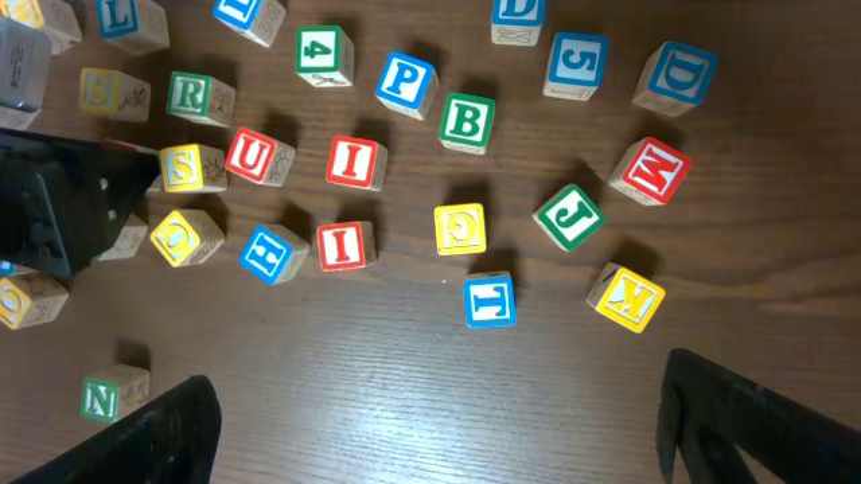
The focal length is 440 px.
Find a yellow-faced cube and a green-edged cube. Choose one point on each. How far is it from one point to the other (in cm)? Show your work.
Yellow-faced cube: at (459, 219), depth ≈ 27.0 cm
Green-edged cube: at (471, 109), depth ≈ 26.6 cm
Gap in the image plane ≈ 6.7 cm
Depth gap = 27.0 - 26.6 = 0.4 cm
Total distance = √(gap in the image plane² + depth gap²) = √(6.7² + 0.4²) = 6.7 cm
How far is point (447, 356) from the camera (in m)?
0.31
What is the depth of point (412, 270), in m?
0.31
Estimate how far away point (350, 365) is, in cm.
31.7
